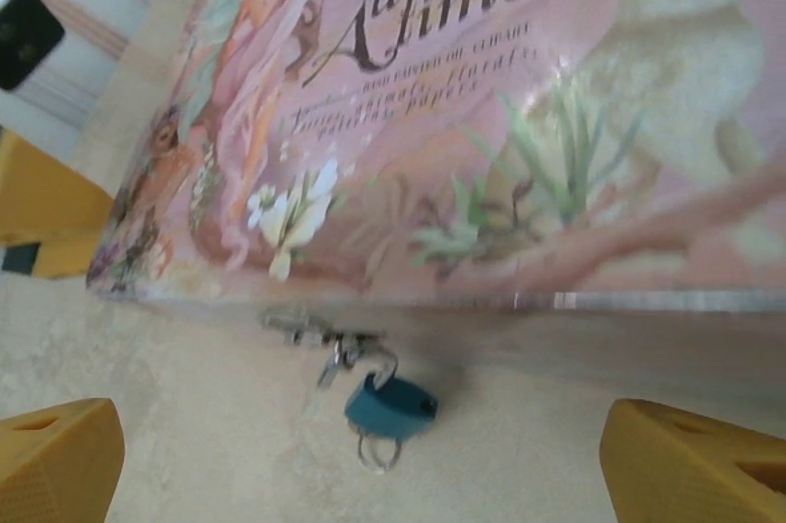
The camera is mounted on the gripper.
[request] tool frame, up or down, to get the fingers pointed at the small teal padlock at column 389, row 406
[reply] down
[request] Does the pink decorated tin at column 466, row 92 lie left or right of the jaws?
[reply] right
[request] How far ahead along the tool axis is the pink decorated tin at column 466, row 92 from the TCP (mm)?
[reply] about 43 millimeters
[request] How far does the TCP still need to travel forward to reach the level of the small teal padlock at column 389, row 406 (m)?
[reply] about 0.053 meters
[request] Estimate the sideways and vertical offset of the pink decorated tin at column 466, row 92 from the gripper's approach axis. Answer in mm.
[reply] right by 22 millimeters, then up by 50 millimeters
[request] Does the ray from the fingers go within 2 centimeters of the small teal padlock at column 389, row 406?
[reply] no
